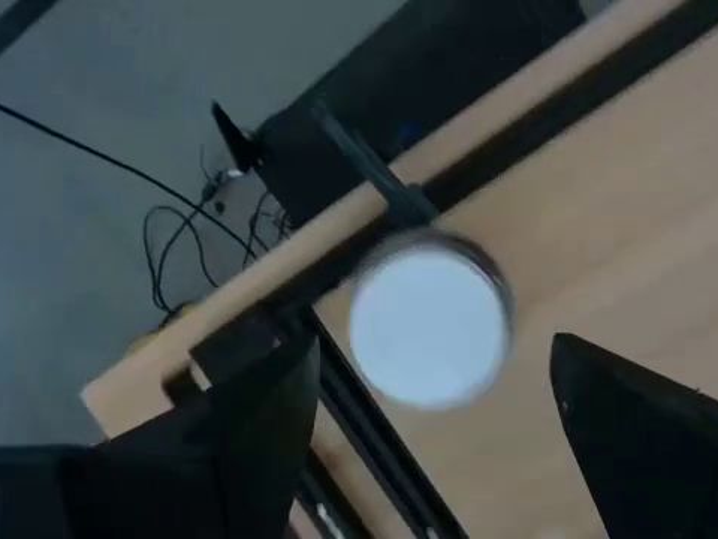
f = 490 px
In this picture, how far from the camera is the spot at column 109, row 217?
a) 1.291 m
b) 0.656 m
a) 1.291 m
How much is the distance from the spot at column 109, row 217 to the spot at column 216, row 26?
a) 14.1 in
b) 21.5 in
b) 21.5 in
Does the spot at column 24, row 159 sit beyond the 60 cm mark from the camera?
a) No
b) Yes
b) Yes
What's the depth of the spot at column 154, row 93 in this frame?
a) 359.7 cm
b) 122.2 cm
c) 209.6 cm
b) 122.2 cm
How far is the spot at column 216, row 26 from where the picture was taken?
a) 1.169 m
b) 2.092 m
a) 1.169 m
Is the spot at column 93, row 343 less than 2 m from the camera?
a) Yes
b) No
a) Yes
